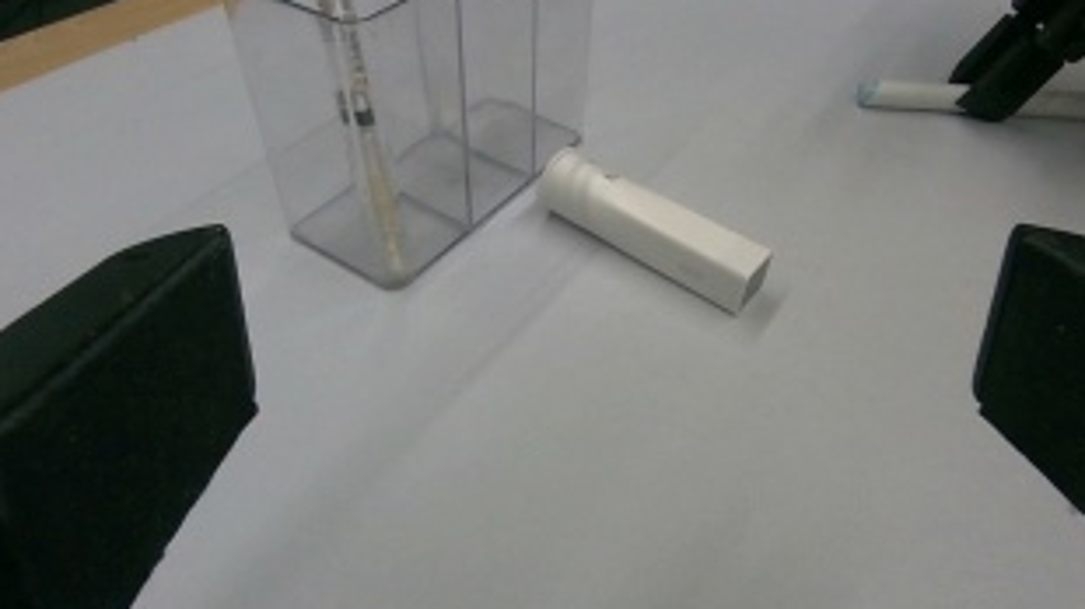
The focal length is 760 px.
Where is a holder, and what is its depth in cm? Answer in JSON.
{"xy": [463, 36], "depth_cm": 24.1}
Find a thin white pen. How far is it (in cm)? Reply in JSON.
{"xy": [908, 96], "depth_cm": 36.5}
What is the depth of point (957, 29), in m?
0.43
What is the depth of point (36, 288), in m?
0.27
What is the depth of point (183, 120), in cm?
35.1
